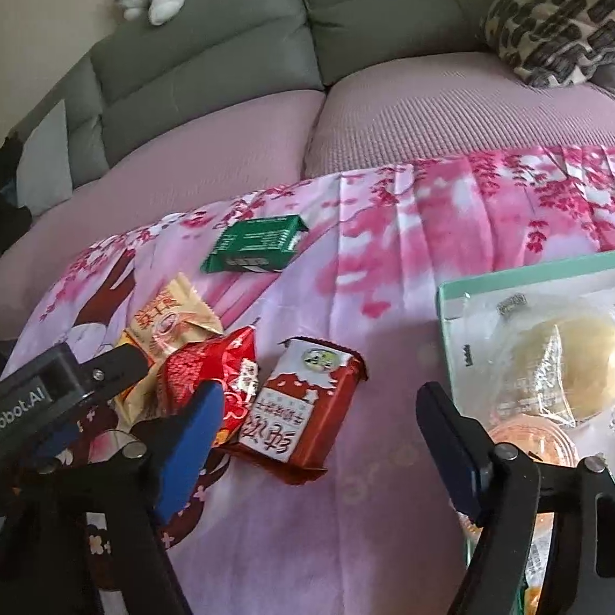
If this picture were projected onto a screen, which side would the beige packet @ (x=168, y=324) be on for the audience in front: left or right? Answer in JSON. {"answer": "left"}
Consider two statements: the dark red packet @ (x=296, y=414) is to the right of the beige packet @ (x=168, y=324), and the dark red packet @ (x=296, y=414) is to the left of the beige packet @ (x=168, y=324). Which statement fails, the second claim or the first claim? Answer in JSON. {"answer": "the second claim"}
